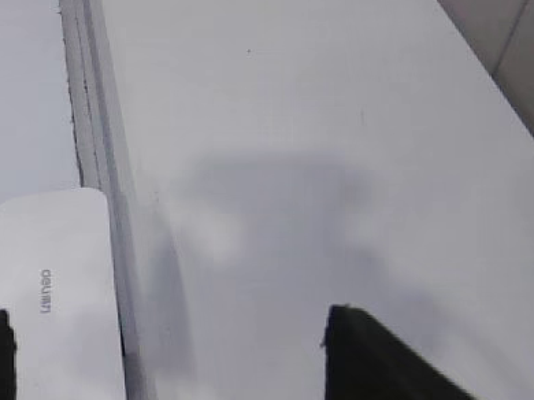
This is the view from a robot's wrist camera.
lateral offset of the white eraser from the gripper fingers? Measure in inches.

1.8 left

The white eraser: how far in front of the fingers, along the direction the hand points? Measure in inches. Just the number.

6.0

